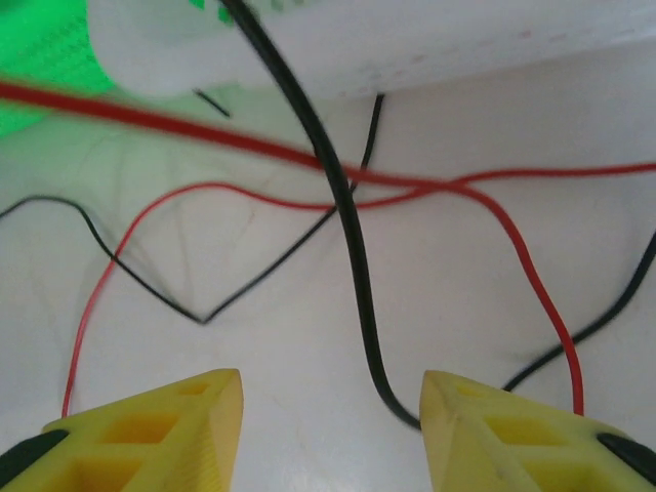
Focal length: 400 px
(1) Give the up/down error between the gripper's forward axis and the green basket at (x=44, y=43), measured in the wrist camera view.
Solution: 73 mm up
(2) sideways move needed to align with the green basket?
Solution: 142 mm to the left
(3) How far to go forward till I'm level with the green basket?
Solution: 150 mm
